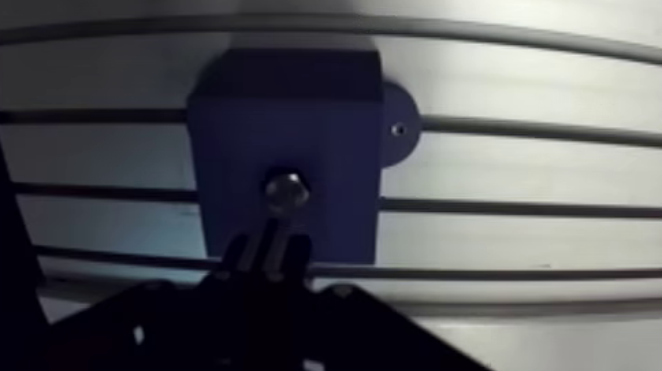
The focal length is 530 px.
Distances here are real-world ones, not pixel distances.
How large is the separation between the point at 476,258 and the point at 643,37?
16.2 centimetres

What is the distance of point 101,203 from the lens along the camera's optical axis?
11.94 inches

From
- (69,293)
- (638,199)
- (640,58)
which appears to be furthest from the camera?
(69,293)

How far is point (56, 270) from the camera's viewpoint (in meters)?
0.335

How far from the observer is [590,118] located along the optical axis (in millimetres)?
257

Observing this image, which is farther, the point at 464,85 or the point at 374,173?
the point at 464,85

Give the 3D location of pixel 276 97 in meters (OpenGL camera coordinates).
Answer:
(-0.020, 0.032, -0.192)

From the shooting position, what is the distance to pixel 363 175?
7.98 inches

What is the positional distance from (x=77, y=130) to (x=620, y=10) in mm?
304

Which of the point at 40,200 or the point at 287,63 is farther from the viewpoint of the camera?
the point at 40,200

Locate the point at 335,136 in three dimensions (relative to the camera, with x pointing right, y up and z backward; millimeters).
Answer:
(2, 18, -196)

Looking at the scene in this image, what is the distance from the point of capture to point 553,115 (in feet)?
0.848

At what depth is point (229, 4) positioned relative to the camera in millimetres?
240

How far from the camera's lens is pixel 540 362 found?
0.342m

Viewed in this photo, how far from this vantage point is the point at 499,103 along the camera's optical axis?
258 millimetres

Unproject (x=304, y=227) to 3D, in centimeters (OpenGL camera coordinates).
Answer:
(-1.1, -1.7, -21.6)

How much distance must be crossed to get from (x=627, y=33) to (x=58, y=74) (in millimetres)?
308

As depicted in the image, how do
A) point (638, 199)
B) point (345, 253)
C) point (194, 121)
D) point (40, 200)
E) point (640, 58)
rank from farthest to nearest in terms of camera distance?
point (40, 200), point (638, 199), point (640, 58), point (345, 253), point (194, 121)

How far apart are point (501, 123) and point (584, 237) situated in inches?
3.80

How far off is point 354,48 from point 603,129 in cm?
14.7

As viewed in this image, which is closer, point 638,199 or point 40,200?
point 638,199

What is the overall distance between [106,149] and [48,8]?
88 mm

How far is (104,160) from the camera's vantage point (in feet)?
0.944
